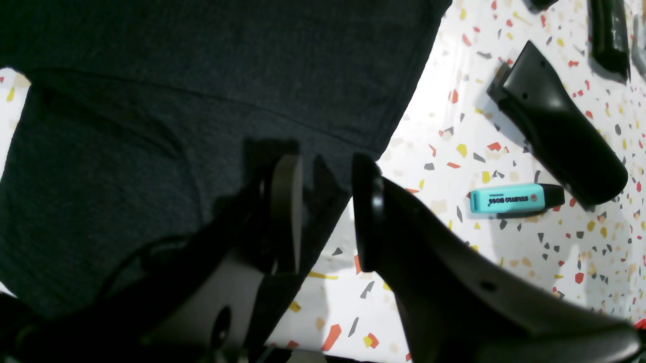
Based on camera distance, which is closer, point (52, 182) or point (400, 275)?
point (400, 275)

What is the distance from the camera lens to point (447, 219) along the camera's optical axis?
244 mm

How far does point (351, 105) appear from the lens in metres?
0.218

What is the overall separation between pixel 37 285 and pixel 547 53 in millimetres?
473

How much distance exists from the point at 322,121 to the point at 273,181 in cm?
13.0

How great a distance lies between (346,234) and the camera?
0.218 metres

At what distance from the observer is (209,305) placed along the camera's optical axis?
0.060 m

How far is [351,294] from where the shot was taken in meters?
0.217

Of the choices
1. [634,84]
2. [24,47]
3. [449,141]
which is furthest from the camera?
[634,84]

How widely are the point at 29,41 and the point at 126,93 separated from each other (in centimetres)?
6.0

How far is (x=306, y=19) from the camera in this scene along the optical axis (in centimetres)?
21.4

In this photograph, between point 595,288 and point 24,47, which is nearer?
point 24,47

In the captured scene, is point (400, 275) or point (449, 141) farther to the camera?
point (449, 141)

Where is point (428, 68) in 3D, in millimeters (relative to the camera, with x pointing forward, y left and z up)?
(246, -93, 101)

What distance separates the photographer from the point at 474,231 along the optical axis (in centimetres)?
25.2

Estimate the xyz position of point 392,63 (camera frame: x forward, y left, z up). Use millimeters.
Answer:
(231, -57, 100)

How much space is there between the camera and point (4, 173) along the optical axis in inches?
6.22

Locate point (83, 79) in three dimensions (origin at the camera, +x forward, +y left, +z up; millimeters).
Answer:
(168, 148, 63)

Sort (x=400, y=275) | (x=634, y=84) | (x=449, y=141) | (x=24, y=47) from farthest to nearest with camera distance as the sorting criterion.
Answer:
(x=634, y=84) → (x=449, y=141) → (x=24, y=47) → (x=400, y=275)

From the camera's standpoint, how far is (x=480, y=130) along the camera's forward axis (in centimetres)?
25.9

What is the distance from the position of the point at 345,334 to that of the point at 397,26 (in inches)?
10.05

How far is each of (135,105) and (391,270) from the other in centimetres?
18.5

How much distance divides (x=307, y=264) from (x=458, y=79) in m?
0.213
